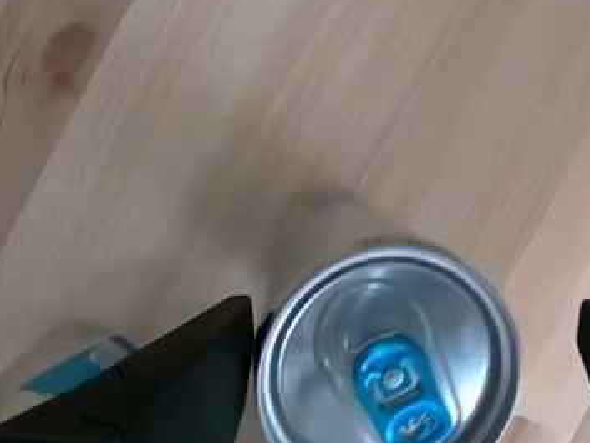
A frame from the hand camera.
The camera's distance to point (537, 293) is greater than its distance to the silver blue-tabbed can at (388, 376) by 179 mm.
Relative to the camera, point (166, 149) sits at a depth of 228 mm.
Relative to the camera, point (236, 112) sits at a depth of 228 mm.
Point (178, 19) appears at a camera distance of 223 mm.
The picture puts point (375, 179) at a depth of 233 mm.
